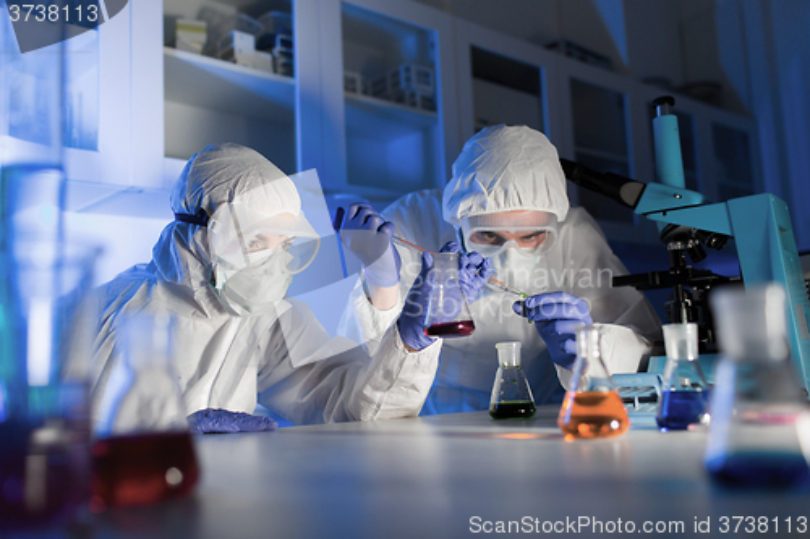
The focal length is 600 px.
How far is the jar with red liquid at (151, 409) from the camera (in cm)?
43.9
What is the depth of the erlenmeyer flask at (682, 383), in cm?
73.8
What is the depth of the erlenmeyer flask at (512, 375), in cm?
109.5
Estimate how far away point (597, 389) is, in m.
0.75
